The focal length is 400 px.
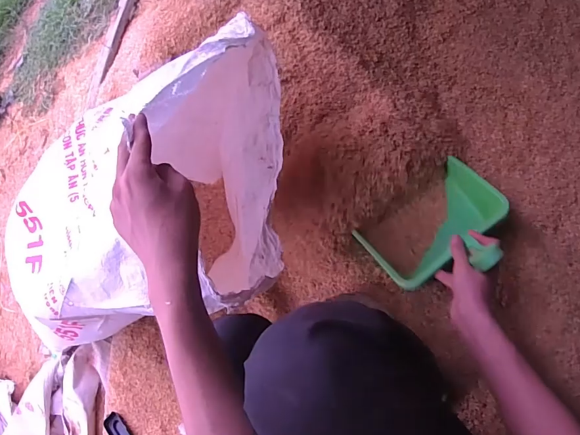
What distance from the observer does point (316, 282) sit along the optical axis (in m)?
0.81

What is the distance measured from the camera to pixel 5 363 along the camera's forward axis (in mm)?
1144

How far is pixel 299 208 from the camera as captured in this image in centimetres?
76.5

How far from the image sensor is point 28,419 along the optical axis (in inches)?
37.46

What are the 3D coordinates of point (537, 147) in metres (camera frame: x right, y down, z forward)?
(0.502, -0.165, 0.712)

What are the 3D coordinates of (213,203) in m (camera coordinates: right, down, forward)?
(-0.156, -0.032, 0.817)

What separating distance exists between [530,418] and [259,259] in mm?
395

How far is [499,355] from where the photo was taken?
0.42 m

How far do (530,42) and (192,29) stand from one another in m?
0.72

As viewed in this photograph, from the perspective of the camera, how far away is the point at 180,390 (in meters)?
0.32

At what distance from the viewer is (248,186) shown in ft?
1.97

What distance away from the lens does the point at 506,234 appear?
27.26 inches

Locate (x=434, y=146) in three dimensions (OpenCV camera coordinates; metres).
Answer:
(0.265, -0.139, 0.713)

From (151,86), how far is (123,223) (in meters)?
0.32

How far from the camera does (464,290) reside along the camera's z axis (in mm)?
499

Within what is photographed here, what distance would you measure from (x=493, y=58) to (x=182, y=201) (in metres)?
0.72
